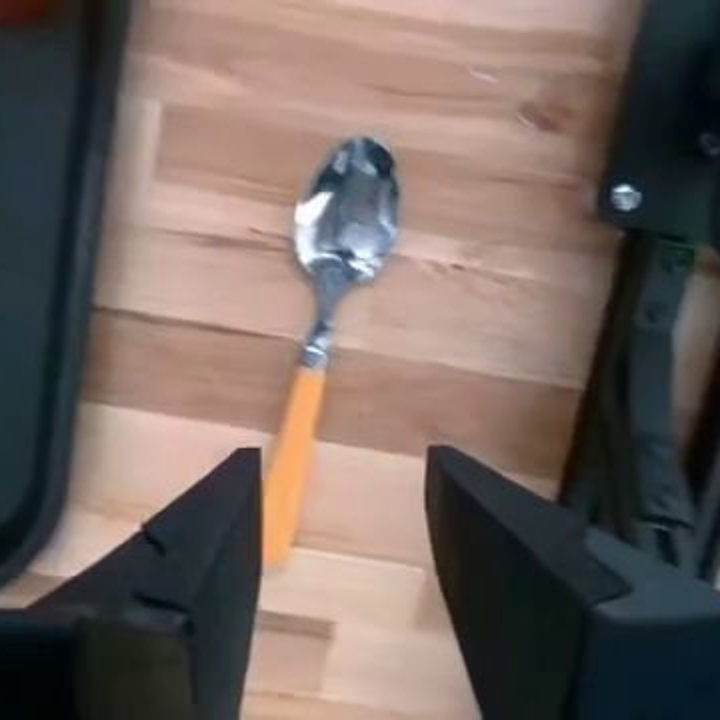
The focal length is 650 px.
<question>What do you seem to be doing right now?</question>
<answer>I seem to be reaching to pick something up from the surface below me.</answer>
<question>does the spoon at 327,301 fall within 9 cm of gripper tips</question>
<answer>no</answer>
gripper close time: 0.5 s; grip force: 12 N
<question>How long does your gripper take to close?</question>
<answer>0.5 seconds</answer>
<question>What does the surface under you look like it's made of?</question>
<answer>Wood</answer>
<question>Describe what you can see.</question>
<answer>A metal spoon with an orange handle lies on a striped wooden surface between dark gripper fingers, with a dark, round-cornered object on the left and black equipment on the right.</answer>
